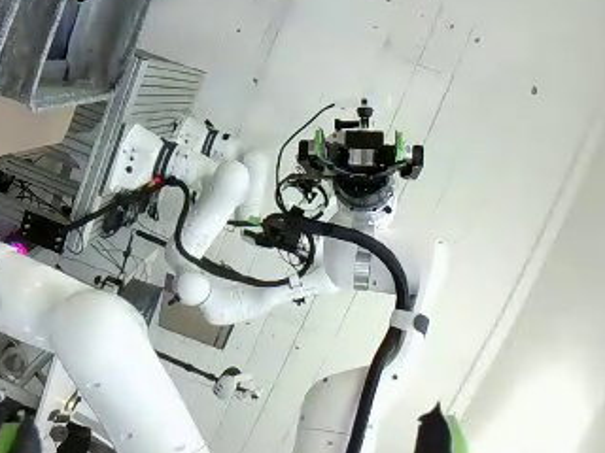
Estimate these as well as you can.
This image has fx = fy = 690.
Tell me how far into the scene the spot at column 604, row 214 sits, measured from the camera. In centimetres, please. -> About 301.0 centimetres.
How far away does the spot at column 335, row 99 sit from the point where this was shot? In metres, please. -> About 3.368 metres.
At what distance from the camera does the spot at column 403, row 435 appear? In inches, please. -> About 143.7 inches.
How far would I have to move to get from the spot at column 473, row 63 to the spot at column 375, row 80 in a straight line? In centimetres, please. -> About 50.8 centimetres.
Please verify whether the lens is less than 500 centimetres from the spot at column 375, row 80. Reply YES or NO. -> YES.
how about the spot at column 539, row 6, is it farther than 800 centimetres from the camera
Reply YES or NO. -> NO.
